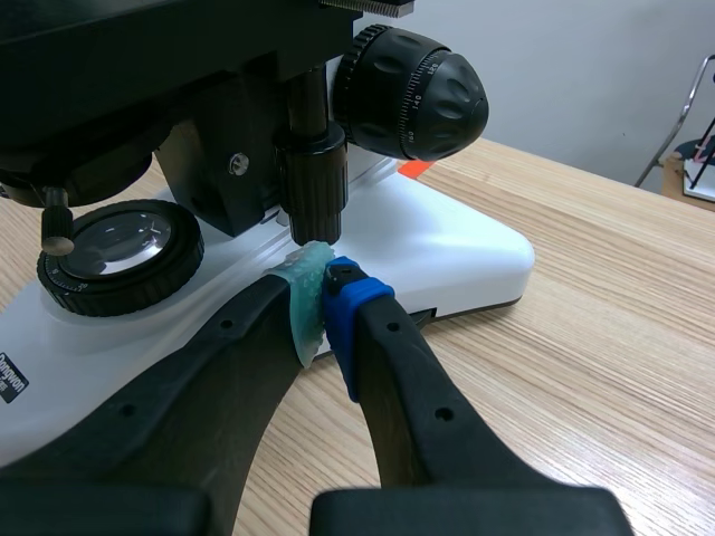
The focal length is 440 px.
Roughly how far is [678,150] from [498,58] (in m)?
0.476

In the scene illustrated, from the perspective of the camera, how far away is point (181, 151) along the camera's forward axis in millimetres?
178

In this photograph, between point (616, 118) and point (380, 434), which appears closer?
point (380, 434)

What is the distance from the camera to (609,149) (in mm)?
1169

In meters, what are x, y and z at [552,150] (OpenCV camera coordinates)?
(0.530, -0.326, 1.226)

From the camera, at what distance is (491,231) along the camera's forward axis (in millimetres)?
256

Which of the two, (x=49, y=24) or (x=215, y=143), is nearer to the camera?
(x=49, y=24)

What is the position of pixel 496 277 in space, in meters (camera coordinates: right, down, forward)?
(0.074, 0.007, 0.245)

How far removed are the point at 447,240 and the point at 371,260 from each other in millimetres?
46

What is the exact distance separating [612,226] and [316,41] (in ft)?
0.942

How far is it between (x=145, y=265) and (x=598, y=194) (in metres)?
0.341

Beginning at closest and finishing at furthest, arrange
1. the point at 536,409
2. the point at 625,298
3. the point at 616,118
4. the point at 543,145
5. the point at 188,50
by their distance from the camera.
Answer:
the point at 188,50 → the point at 536,409 → the point at 625,298 → the point at 616,118 → the point at 543,145

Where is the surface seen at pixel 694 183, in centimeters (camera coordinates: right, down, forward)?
(65.4, -16.3, 85.5)

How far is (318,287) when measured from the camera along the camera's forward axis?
0.412 feet

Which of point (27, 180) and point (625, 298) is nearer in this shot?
point (27, 180)

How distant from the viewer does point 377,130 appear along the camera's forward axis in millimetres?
188

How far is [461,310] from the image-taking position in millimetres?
255

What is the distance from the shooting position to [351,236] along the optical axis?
0.778ft

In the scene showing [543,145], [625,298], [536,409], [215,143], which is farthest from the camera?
[543,145]

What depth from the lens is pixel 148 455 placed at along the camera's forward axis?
0.061 metres

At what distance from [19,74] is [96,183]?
41 mm

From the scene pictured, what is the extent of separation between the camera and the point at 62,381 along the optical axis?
0.547 ft

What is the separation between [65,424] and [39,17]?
5.68 inches
